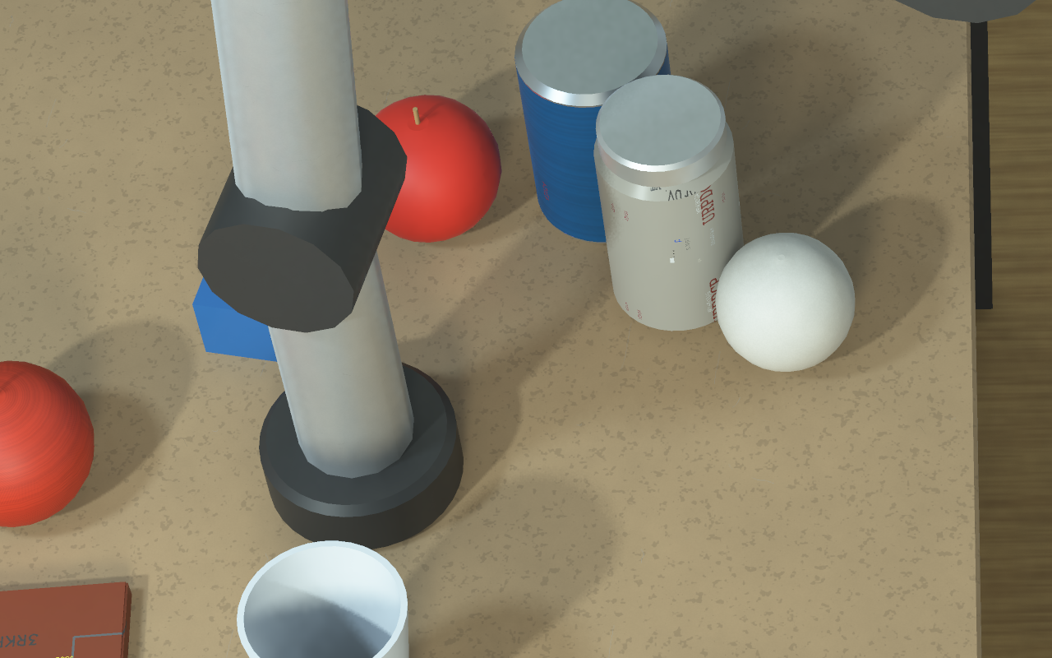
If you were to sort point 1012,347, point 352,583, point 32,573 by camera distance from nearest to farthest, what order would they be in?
point 352,583, point 32,573, point 1012,347

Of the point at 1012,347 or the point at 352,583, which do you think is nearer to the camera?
the point at 352,583

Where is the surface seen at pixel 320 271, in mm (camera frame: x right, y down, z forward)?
(-88, -24, 1568)

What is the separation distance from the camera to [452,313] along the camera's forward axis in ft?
5.944

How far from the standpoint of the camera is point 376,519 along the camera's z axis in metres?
1.705

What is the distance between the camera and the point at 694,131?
1.705m

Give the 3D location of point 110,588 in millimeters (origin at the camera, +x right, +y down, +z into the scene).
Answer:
(-195, 122, 1716)

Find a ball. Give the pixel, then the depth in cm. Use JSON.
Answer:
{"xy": [785, 302], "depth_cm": 171.7}

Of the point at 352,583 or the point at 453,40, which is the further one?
the point at 453,40

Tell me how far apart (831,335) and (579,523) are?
14.8 centimetres

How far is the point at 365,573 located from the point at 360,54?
1.308 ft

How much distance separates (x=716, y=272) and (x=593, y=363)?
77 millimetres

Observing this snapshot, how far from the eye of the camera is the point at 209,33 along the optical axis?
195.2cm

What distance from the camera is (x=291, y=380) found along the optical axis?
1.668 meters

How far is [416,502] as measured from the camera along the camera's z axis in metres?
1.709

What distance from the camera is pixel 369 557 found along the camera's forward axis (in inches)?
63.43

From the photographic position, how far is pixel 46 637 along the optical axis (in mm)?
1703

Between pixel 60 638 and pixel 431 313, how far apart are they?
25.4 centimetres
